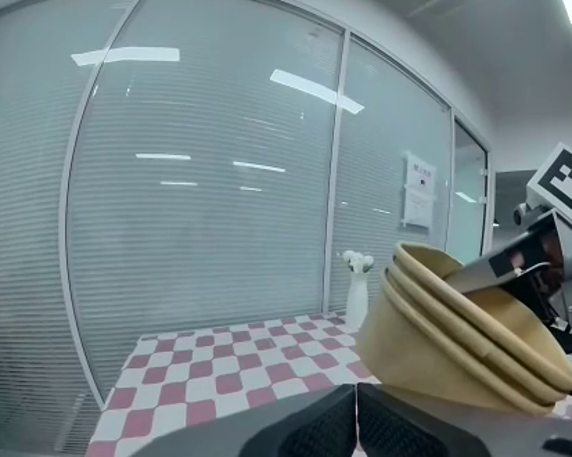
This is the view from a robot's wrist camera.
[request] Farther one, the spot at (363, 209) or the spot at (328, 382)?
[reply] The spot at (363, 209)
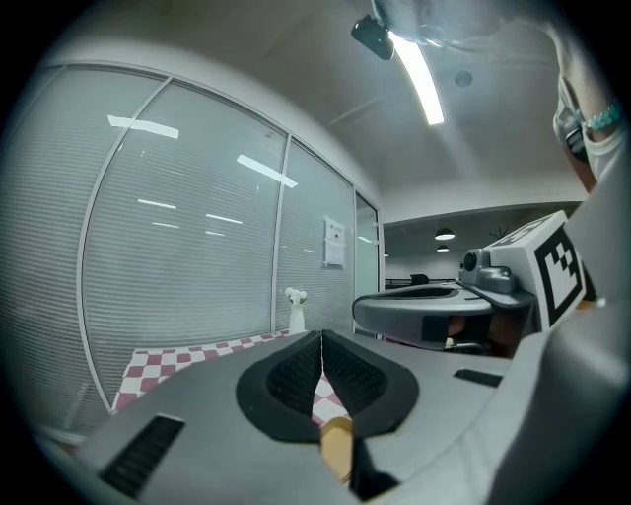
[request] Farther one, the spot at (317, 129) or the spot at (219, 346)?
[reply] The spot at (317, 129)
